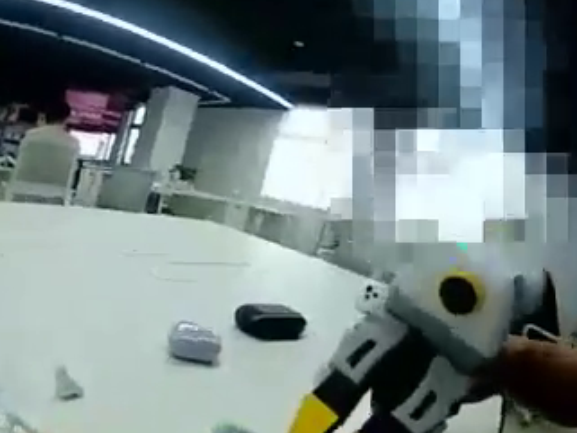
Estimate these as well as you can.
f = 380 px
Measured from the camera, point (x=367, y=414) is 0.297 metres away.
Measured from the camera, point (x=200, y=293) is 0.521 metres away.
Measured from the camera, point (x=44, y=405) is 0.182 metres away.
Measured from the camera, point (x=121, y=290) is 0.440 metres away.
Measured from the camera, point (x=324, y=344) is 0.453 metres away.
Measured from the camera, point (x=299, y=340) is 0.444 metres away.
